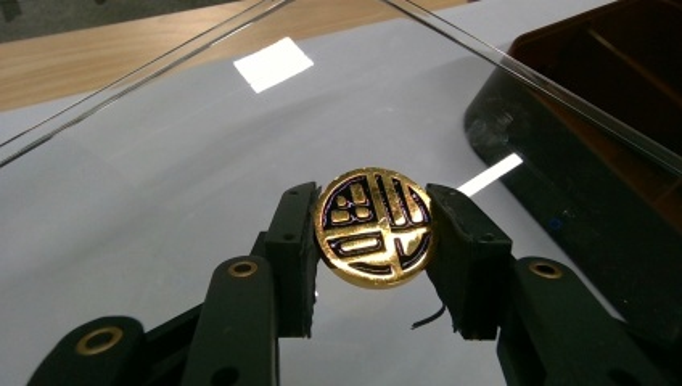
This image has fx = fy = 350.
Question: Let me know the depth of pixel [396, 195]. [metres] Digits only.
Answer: 0.097

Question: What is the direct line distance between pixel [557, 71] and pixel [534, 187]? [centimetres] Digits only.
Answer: 14.4

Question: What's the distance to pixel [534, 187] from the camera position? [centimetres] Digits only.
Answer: 22.7

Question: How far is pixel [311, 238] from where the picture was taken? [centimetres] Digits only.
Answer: 8.7

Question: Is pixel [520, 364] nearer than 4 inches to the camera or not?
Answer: yes

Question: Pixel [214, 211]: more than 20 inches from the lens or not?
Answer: no

